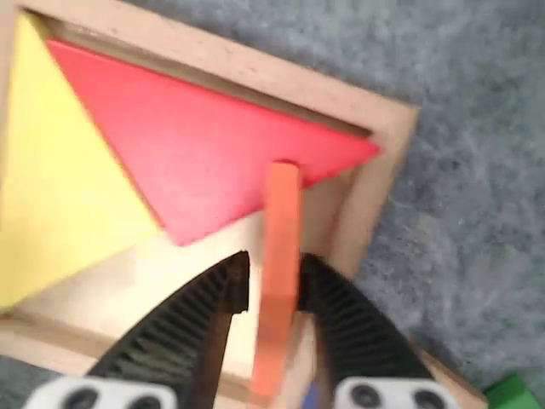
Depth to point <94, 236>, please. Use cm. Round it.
Maybe 12 cm.
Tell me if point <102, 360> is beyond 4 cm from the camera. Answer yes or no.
yes
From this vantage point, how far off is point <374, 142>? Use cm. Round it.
Depth: 11 cm.
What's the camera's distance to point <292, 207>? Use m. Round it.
0.10 m, roughly.
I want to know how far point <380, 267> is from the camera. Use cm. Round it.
Maybe 13 cm.
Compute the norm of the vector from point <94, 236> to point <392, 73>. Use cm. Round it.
The distance is about 10 cm.
